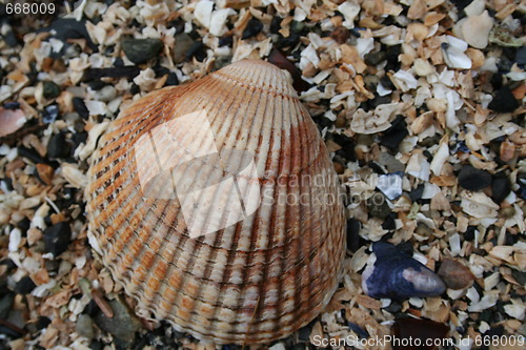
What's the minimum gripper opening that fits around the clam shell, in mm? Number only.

37

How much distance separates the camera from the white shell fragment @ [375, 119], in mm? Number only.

102

